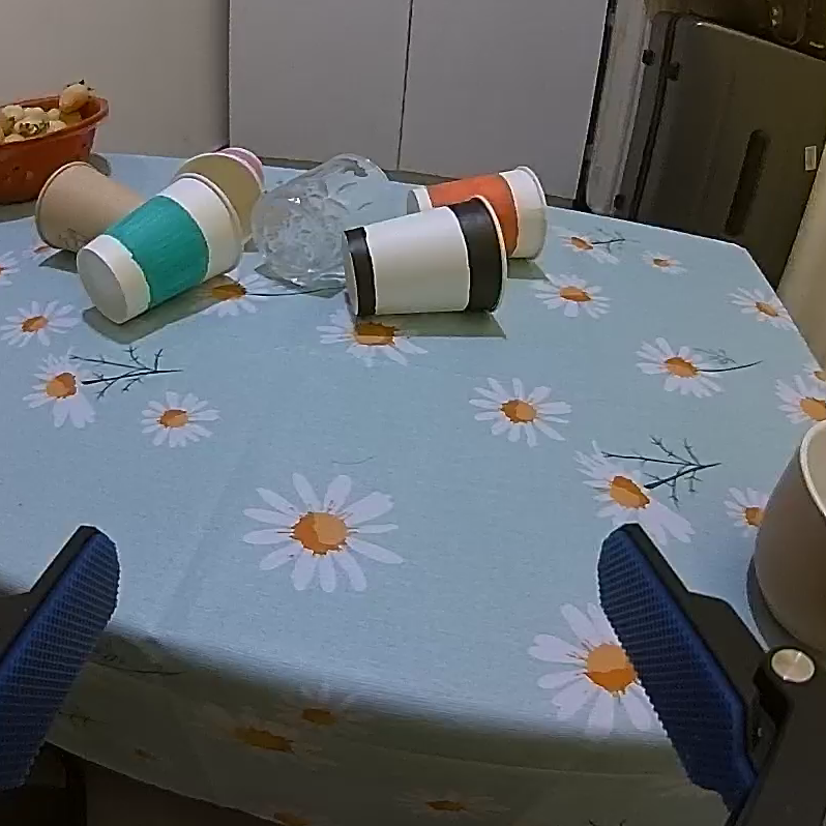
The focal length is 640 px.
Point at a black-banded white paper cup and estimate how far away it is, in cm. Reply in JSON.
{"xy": [439, 257], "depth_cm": 37.4}
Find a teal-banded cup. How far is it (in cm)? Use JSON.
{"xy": [180, 238], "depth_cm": 37.7}
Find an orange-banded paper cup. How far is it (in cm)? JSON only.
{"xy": [513, 192], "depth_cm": 44.0}
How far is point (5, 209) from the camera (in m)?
0.54
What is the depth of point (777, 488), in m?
0.23
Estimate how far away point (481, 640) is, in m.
0.22
